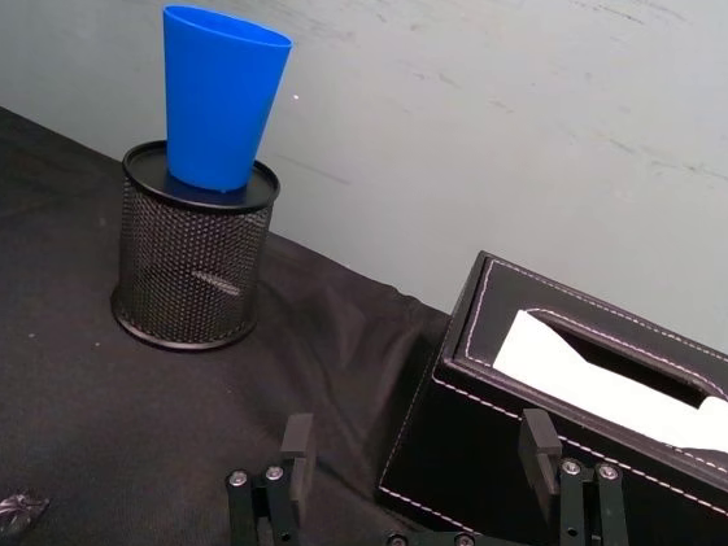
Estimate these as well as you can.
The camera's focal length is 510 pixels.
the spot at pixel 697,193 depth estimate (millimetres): 586
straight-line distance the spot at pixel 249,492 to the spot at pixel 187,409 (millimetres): 149
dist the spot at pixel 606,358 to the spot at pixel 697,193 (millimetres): 444
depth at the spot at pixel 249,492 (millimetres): 135
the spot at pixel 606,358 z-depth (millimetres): 260
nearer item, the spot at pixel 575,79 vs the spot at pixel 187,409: spot at pixel 187,409
